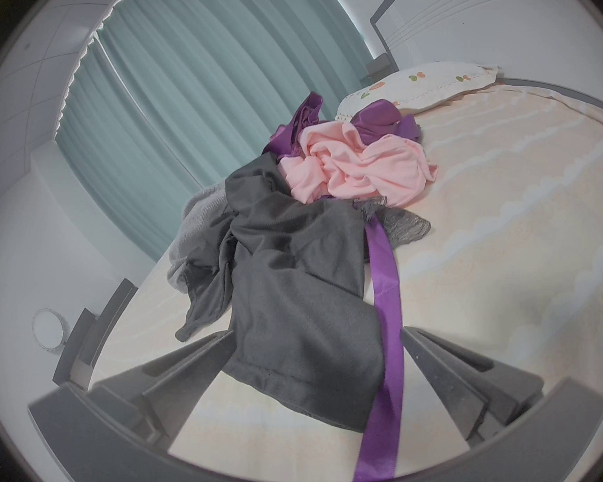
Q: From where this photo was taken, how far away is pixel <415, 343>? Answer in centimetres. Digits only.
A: 6.9
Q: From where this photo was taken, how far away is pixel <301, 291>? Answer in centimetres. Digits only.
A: 12.9
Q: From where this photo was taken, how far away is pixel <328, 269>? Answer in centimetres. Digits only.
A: 13.9
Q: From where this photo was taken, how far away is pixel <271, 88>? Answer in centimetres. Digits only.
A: 103.7
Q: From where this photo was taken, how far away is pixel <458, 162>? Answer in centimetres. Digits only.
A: 14.8
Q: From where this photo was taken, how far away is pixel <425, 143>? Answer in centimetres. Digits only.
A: 21.2
